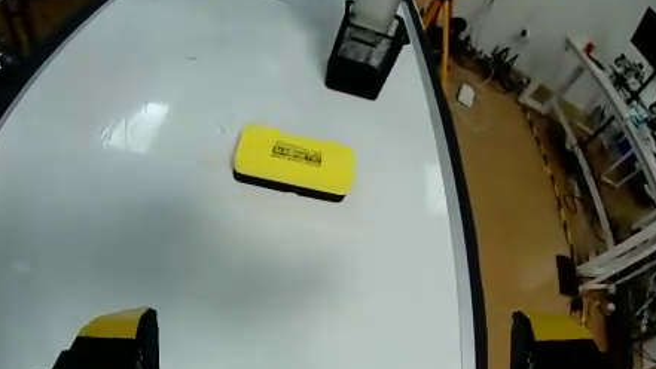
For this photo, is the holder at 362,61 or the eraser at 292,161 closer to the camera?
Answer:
The eraser
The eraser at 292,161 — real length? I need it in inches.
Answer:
4 in
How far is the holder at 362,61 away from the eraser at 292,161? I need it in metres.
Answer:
0.16 m
